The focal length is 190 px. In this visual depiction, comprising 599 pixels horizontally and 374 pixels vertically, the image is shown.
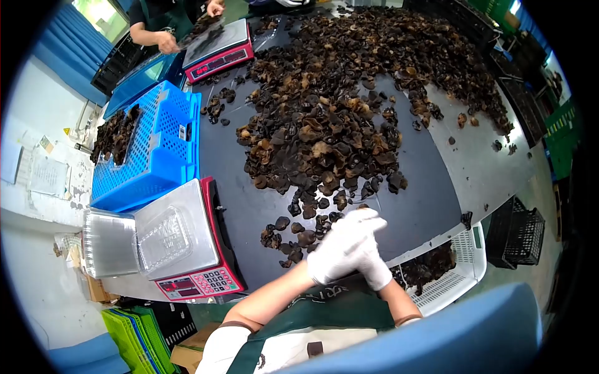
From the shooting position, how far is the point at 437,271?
75.7 centimetres

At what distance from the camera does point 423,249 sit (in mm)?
412

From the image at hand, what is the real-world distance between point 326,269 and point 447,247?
3.238ft

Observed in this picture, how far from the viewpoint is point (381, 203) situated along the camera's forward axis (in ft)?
1.47

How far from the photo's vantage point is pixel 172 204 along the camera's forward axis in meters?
0.43

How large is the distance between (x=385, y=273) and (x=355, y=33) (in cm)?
79.6

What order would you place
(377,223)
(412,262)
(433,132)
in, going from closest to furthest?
(377,223) < (433,132) < (412,262)

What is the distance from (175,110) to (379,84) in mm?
686

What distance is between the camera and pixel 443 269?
0.75 meters

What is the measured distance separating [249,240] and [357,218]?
0.30m

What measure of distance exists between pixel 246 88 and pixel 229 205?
415 millimetres

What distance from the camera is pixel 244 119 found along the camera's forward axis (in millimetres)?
578

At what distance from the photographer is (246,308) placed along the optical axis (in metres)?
0.30

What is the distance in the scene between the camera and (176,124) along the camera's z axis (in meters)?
0.54

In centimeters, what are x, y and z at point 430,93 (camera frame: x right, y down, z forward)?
(50.5, -35.5, 50.1)

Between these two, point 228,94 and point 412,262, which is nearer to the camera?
point 228,94

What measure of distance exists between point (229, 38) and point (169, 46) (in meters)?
0.25

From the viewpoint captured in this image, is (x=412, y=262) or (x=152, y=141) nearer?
(x=152, y=141)

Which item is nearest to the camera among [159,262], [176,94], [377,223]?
[377,223]

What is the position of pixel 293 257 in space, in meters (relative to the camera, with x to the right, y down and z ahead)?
(0.003, 0.166, 0.452)

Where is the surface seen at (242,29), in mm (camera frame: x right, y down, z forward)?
(-201, -651, 557)

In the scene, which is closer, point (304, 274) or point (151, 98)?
point (304, 274)

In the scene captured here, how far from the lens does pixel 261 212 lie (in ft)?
1.62
